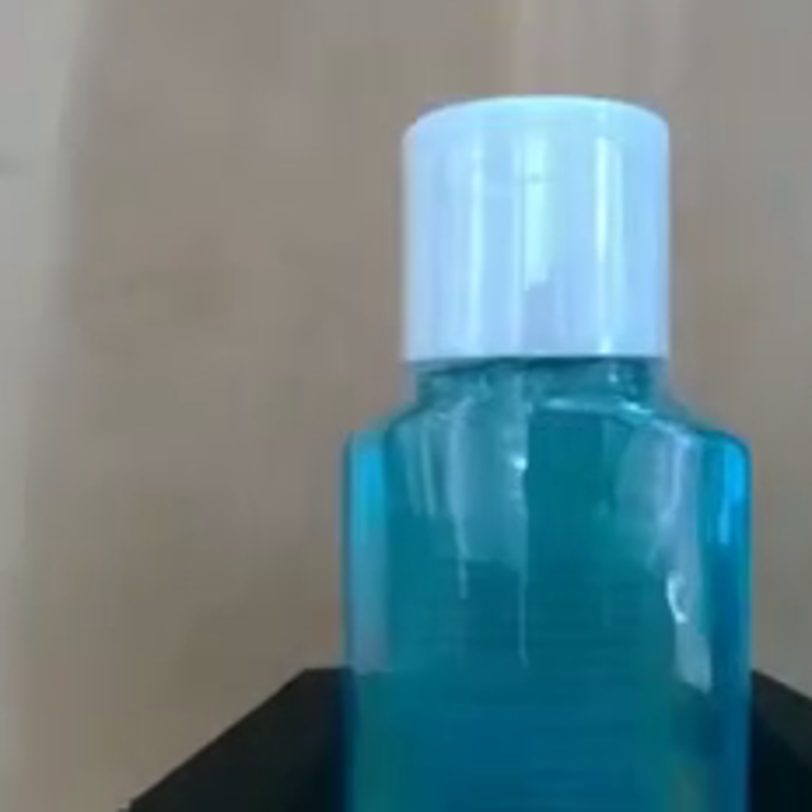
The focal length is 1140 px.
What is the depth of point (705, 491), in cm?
9.3
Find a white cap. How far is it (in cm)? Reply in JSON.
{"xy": [537, 208], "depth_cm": 9.2}
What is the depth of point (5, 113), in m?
0.129
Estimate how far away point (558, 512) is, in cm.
9.3
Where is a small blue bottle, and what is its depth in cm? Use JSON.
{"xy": [544, 488], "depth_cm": 9.3}
